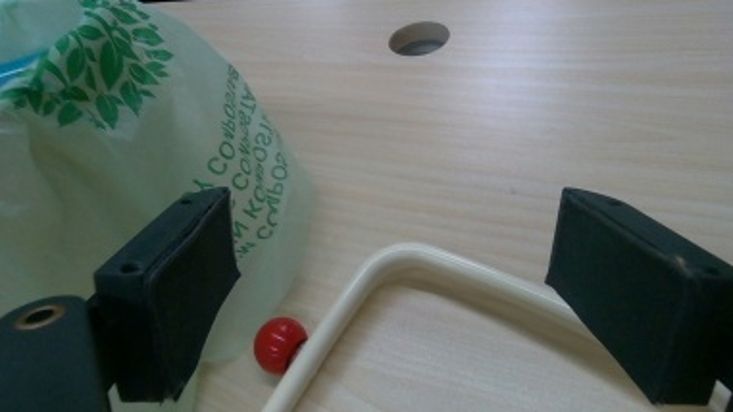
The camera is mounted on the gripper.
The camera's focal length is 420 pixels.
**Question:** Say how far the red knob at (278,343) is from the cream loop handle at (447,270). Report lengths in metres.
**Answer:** 0.088 m.

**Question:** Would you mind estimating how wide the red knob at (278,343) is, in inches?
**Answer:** 0.8 in.

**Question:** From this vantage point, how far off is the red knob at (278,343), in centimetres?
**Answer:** 18.4 cm.

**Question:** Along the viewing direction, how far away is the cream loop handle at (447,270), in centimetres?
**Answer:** 20.8 cm.

